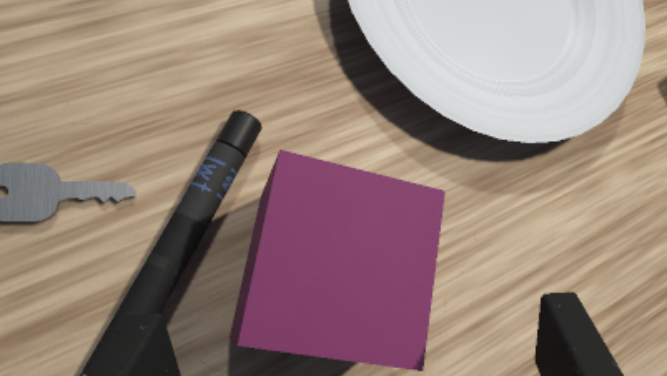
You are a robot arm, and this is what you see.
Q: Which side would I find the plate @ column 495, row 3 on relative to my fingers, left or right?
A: right
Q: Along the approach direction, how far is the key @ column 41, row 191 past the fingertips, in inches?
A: Estimated 2.2 in.
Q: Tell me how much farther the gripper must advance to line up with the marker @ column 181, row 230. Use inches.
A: Close to 2.1 in.
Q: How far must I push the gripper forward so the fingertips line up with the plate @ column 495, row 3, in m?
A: Close to 0.161 m.
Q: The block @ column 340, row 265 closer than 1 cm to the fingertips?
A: no
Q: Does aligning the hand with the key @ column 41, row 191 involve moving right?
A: no
